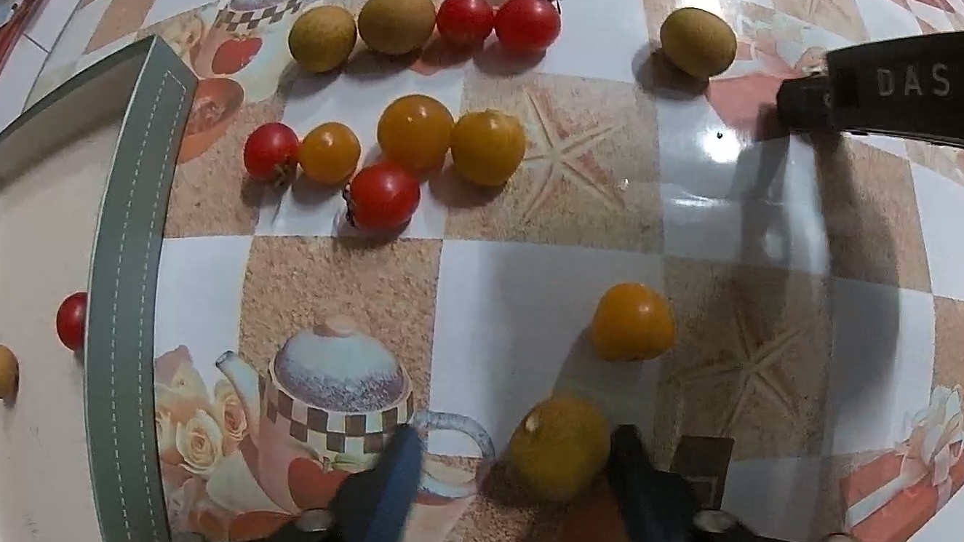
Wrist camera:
What's the grasp width for the orange tomato? Answer in a sentence. It measures about 0.022 metres.
the depth at the white tray? Tell me briefly. About 0.114 metres from the camera.
Looking at this photo, what's the depth of the worktop? Tell me briefly. About 0.133 metres from the camera.
The yellow fruit — depth? Answer in a sentence. It's about 0.112 metres away.
